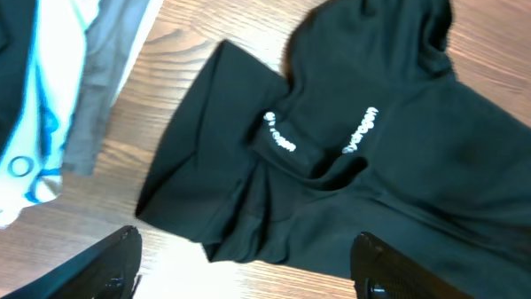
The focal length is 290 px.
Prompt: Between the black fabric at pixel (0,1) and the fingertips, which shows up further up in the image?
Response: the black fabric at pixel (0,1)

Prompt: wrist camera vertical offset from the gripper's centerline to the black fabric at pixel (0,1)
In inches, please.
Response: 2.8 in up

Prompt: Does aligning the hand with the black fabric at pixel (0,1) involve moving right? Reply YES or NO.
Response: NO

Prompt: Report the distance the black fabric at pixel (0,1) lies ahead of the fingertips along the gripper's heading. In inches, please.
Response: 4.1 in

